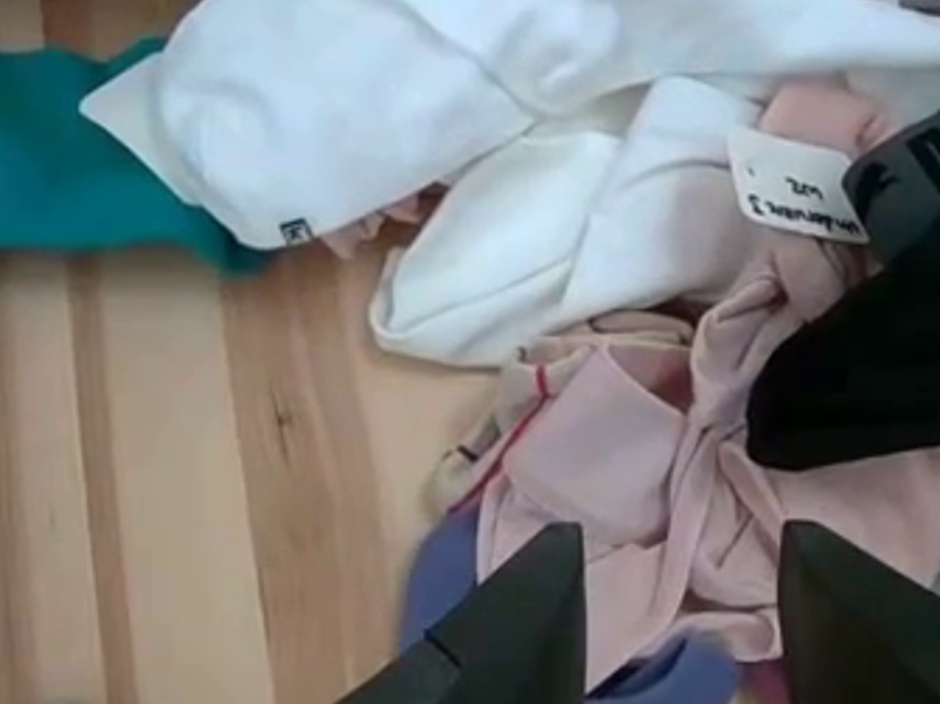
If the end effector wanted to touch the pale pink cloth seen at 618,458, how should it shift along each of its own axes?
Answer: left by 0.3 cm, down by 4.9 cm, forward by 14.3 cm
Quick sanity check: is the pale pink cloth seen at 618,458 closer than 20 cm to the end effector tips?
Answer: yes
